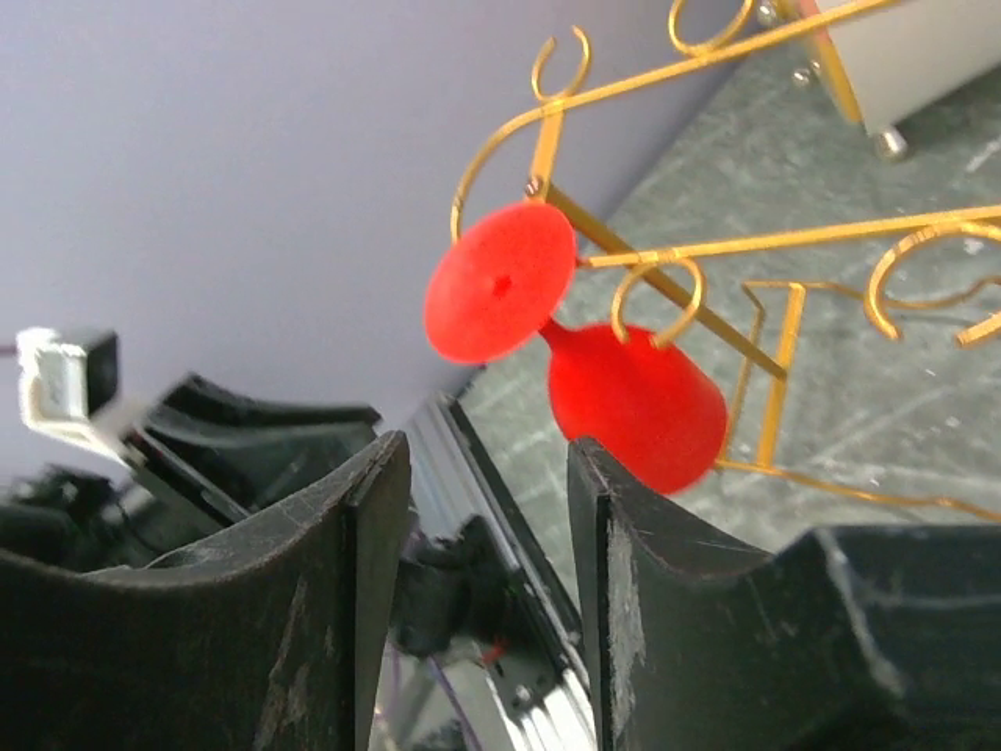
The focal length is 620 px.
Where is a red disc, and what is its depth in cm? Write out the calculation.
Location: (502, 280)
Opposite edges: (435, 348), (566, 217)
Span in pixels = sqrt((566 - 435)^2 + (348 - 217)^2) = 185 px
Actual span: about 7.4 cm
Depth = focal length * actual span / span in pixels = 620 * 7.4 / 185 = 24.8 cm
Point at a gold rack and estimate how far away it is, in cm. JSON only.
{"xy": [975, 222], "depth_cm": 14.3}
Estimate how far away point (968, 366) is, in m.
0.420
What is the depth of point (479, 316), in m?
0.250
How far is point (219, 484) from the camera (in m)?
0.333
